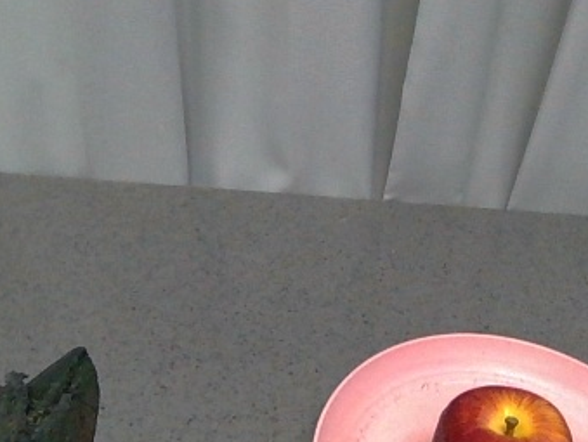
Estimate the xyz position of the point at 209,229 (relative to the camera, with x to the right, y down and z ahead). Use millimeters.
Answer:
(-80, 9, 656)

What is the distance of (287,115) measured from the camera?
67.6cm

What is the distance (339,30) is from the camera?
623mm

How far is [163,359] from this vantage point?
0.502 metres

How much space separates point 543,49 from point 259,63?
0.260 metres

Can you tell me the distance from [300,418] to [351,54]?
0.337 metres

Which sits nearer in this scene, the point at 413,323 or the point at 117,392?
the point at 117,392

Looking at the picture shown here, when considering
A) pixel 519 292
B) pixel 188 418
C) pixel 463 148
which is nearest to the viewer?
pixel 188 418

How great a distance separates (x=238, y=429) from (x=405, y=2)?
15.51 inches

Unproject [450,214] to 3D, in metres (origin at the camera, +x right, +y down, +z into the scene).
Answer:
(0.159, -0.007, 0.701)

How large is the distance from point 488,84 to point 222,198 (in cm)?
28.1

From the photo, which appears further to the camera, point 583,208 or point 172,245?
point 583,208

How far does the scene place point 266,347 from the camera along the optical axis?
20.34 inches

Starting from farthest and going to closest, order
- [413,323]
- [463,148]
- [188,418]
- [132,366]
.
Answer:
[463,148] > [413,323] > [132,366] > [188,418]

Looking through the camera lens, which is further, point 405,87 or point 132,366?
point 405,87

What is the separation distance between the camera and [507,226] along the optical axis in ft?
2.250

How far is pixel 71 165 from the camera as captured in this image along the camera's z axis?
0.726 meters

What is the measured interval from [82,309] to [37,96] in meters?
0.252

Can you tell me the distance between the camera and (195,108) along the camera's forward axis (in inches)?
27.07

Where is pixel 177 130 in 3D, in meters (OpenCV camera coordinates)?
(-0.114, -0.089, 0.691)

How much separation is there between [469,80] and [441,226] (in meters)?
0.142

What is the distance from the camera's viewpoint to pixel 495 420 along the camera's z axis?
0.361 meters

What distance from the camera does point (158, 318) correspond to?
543 mm
